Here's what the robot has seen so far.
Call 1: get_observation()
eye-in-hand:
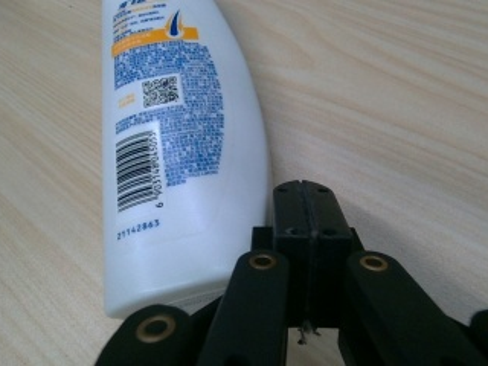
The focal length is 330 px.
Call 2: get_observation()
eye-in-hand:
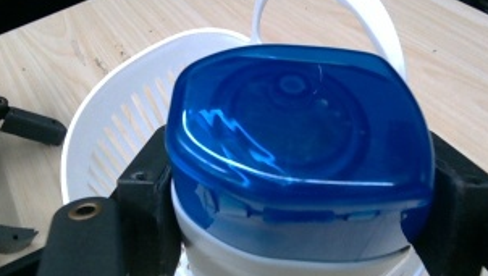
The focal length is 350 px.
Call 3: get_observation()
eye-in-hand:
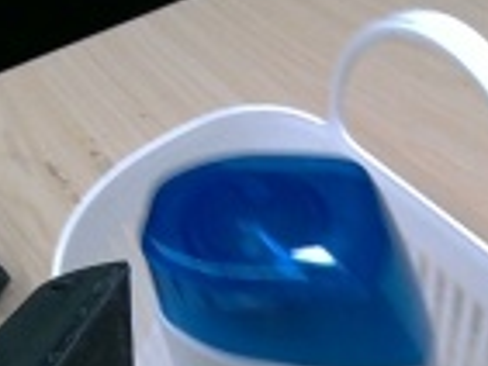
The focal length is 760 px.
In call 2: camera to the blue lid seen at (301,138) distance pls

Depth: 6.5 cm.

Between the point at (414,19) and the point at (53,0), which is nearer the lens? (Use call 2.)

The point at (414,19) sits closer.

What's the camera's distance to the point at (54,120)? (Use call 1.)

It's roughly 17.5 cm from the lens.

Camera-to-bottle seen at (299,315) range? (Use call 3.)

About 12.9 cm.

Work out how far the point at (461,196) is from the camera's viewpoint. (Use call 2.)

Estimated at 6.8 cm.

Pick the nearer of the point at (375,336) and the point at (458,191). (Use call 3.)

The point at (375,336) sits closer.

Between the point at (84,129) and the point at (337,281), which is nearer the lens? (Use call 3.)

The point at (337,281), I think.

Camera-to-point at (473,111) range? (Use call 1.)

Estimated at 12.9 cm.

